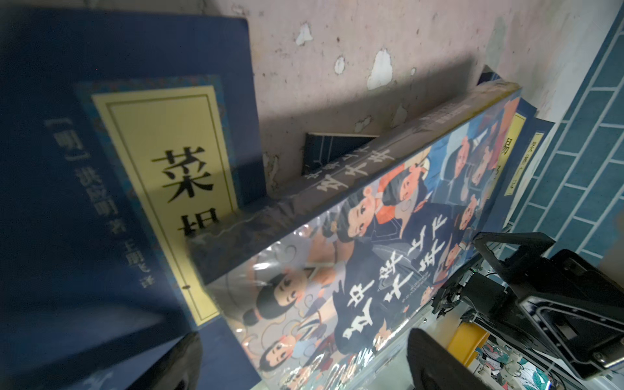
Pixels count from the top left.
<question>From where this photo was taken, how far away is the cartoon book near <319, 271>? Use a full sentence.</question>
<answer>The camera's distance to the cartoon book near <319, 271> comes out to 96 mm.</answer>
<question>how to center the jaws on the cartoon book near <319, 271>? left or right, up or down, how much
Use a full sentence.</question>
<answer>To face the cartoon book near <319, 271> head-on, the hand should translate 8 mm to the right and 23 mm up.</answer>
